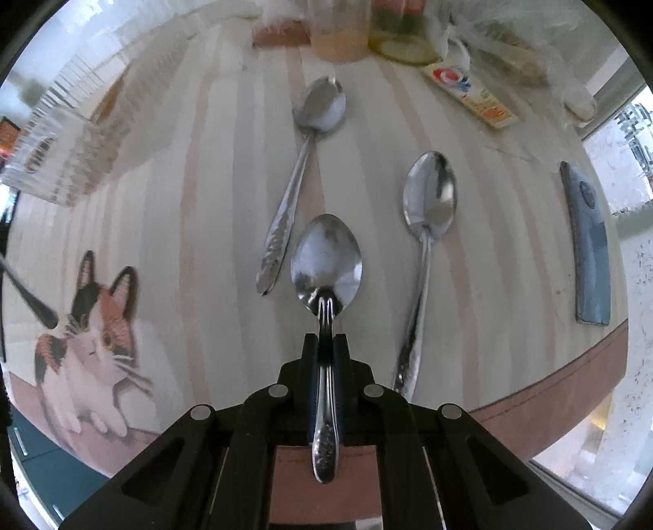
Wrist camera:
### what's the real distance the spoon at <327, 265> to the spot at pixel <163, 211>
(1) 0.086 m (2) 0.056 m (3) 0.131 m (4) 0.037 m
(3) 0.131 m

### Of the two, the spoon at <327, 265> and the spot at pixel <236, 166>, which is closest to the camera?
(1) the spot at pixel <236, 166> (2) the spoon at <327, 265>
(2) the spoon at <327, 265>

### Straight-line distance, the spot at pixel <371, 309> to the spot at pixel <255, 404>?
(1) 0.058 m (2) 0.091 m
(2) 0.091 m

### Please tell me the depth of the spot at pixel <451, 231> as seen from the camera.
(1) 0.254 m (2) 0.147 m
(2) 0.147 m

